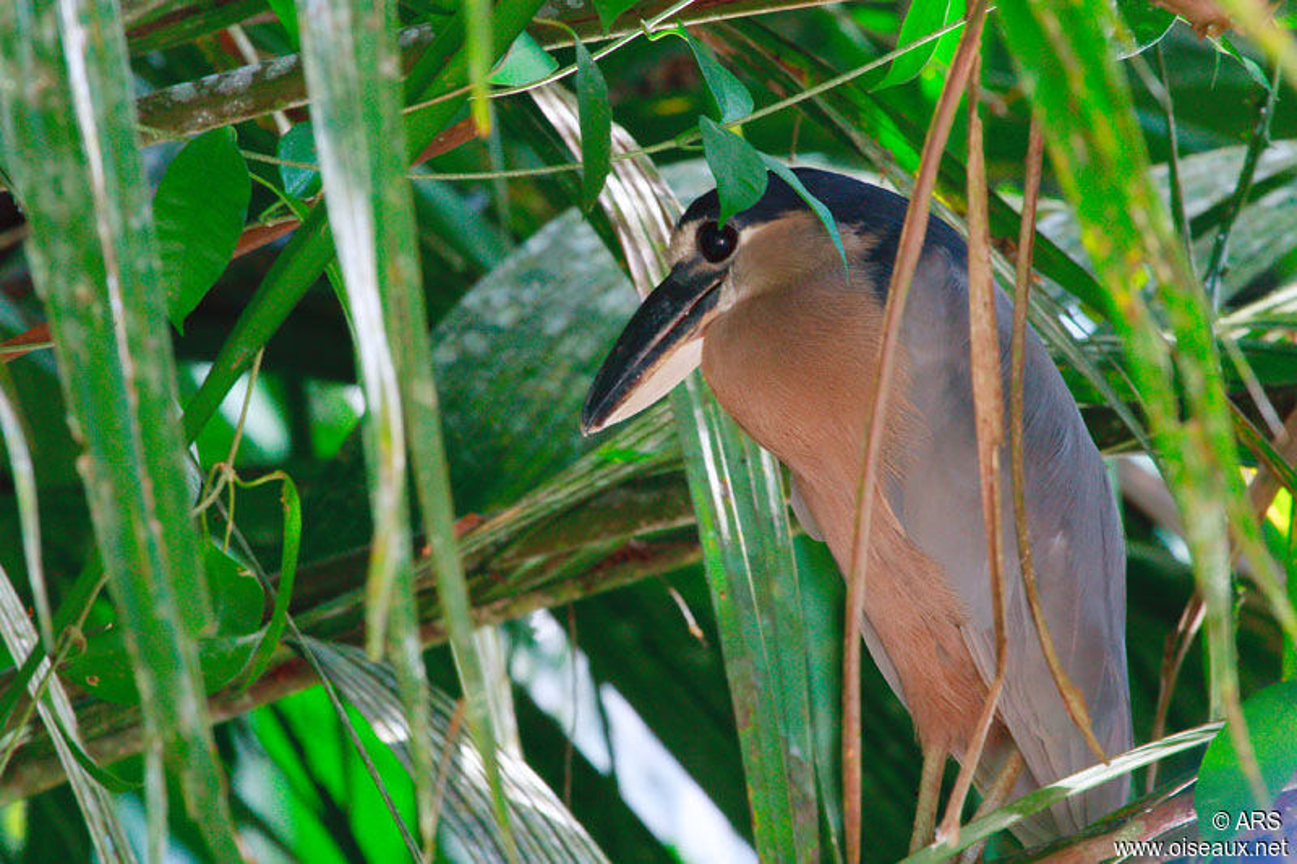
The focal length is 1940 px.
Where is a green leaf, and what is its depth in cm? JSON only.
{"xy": [282, 585], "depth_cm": 80.1}
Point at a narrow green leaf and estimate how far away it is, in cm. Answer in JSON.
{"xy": [736, 548], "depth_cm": 91.1}
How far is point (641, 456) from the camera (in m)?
1.086
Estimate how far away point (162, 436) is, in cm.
55.2
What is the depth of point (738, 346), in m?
1.155
